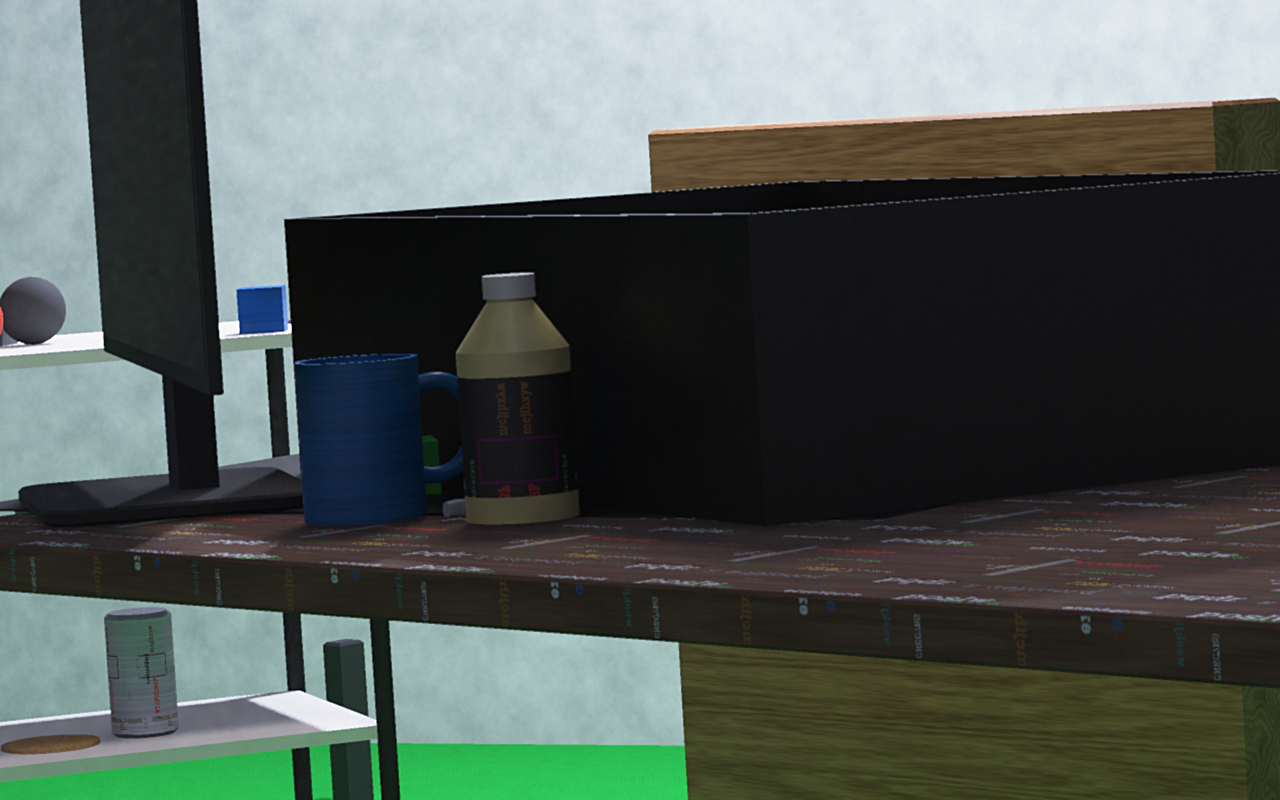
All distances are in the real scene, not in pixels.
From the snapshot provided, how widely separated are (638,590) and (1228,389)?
1.691ft

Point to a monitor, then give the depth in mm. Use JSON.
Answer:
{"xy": [157, 267], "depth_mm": 2594}

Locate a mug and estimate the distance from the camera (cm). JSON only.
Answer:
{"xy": [365, 438], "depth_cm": 246.1}

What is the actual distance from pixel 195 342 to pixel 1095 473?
51.9 centimetres

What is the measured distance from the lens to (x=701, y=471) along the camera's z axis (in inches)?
93.52

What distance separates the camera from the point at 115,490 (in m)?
2.680

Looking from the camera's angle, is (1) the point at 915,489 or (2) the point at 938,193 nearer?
(1) the point at 915,489

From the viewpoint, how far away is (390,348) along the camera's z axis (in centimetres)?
270.6

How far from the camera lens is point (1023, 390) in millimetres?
2400

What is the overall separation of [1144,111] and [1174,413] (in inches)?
58.16

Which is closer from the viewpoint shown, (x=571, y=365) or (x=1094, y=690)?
(x=571, y=365)

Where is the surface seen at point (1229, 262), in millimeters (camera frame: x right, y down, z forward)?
(341, -80, 2468)

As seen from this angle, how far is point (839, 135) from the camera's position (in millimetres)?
4181

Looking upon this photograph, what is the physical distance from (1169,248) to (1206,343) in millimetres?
61

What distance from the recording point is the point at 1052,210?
2406 millimetres

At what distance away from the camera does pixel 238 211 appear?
22.313 ft

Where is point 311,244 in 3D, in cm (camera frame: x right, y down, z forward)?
(-21.5, -10.2, 279.6)

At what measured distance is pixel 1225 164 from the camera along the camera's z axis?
3851 millimetres

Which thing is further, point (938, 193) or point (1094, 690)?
point (1094, 690)
